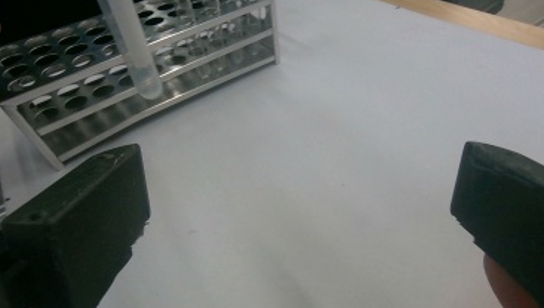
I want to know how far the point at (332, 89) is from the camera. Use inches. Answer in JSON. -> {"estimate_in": 13}
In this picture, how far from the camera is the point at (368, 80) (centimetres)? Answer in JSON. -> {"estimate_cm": 33}
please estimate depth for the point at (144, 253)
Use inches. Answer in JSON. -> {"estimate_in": 8}
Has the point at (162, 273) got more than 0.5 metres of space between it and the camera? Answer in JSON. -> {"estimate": false}
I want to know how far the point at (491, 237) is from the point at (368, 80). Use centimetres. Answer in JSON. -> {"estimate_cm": 27}
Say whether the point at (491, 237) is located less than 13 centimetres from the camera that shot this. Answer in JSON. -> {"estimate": true}
